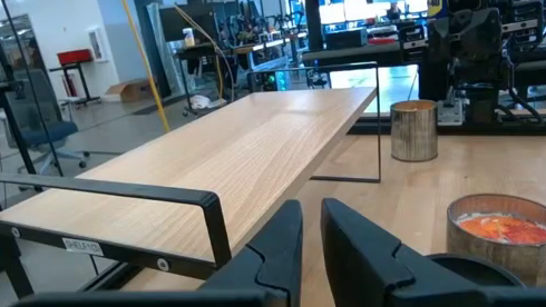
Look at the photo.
Q1. farther from camera: pixel 173,37 than pixel 430,141? Write 1 for yes and 0 for no.
A1. 1

Q2. How far does pixel 536,72 lie from the point of view of this shot?
A2. 90.1 centimetres

Q3. Along the viewing direction, how far away is pixel 226,169?
A3. 28.4 centimetres

